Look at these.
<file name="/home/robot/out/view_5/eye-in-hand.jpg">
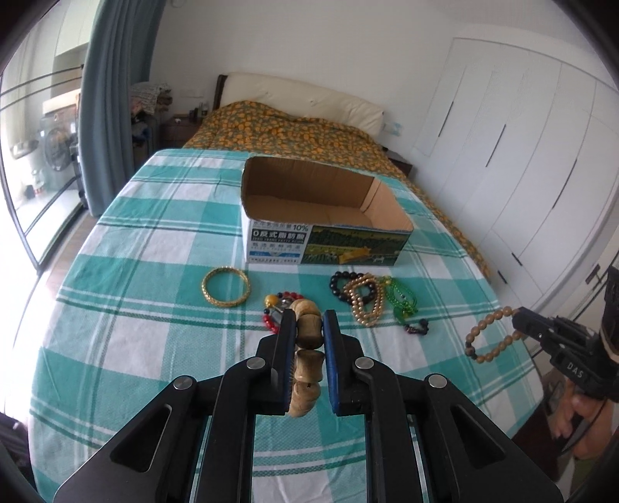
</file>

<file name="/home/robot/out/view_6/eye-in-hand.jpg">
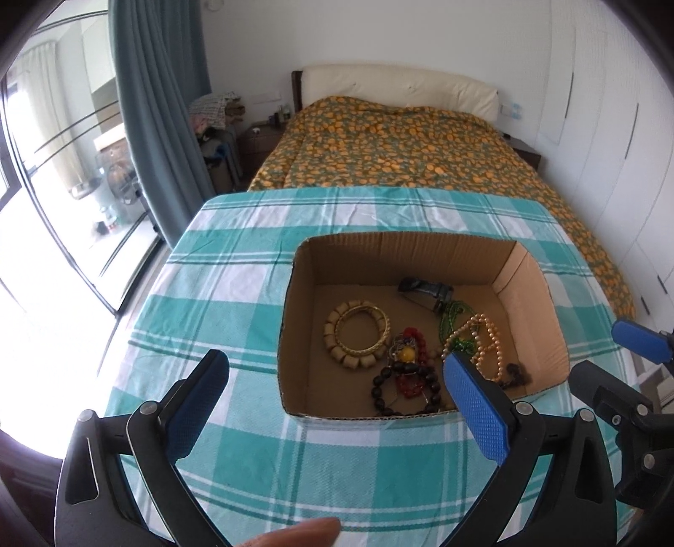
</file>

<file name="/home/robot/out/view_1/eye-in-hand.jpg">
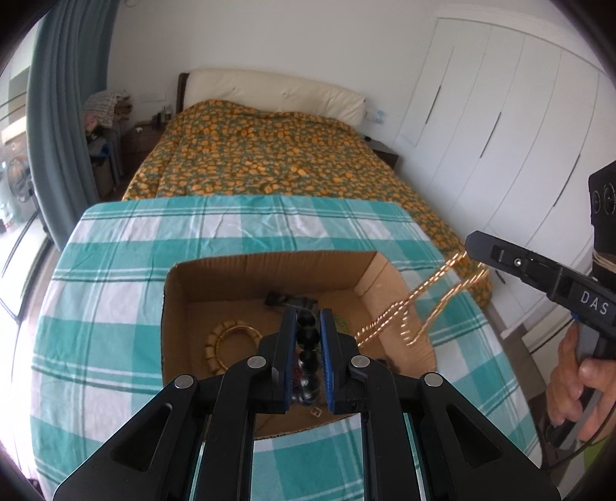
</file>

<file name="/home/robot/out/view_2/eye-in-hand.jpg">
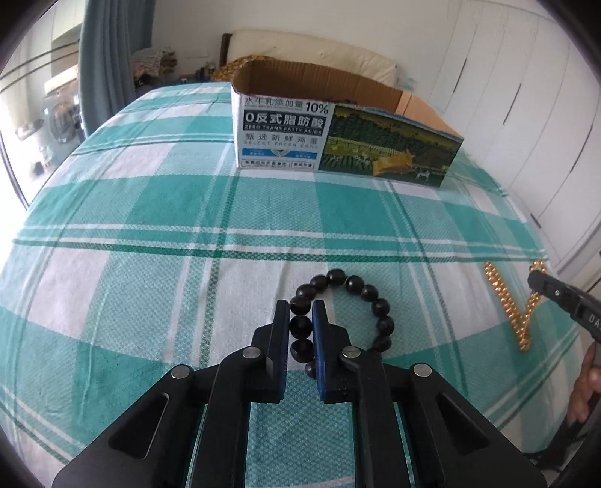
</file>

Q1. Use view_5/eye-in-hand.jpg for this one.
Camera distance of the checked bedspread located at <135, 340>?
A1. Its depth is about 215 millimetres.

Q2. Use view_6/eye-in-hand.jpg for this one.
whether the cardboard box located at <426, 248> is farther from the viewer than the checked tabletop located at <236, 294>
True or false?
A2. false

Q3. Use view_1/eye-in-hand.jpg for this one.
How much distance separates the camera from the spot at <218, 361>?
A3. Roughly 255 millimetres from the viewpoint.

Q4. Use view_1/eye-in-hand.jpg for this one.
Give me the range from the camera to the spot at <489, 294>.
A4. Roughly 989 millimetres from the viewpoint.

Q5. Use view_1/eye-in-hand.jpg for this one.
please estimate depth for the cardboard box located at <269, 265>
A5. It's 299 millimetres away.

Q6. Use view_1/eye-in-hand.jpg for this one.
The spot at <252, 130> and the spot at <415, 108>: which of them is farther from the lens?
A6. That's the spot at <415, 108>.

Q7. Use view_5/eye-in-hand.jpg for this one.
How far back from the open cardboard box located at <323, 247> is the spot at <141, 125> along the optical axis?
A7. Roughly 1090 millimetres.

